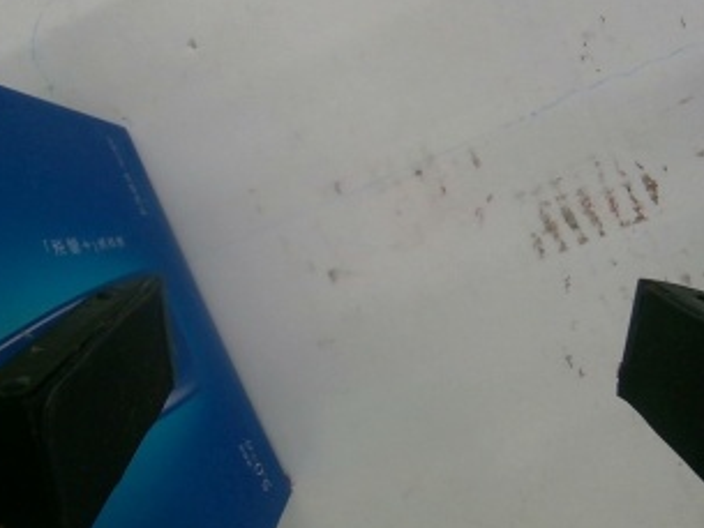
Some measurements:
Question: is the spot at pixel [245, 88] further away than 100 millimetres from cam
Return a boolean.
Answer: true

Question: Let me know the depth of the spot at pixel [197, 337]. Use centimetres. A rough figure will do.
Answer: 27 centimetres

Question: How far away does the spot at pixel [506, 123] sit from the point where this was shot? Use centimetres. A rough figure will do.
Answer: 28 centimetres

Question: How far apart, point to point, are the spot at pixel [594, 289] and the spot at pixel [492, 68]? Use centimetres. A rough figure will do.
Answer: 13 centimetres

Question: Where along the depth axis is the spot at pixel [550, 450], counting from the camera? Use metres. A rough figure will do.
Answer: 0.29 metres

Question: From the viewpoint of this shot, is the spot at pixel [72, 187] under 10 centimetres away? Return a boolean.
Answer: false

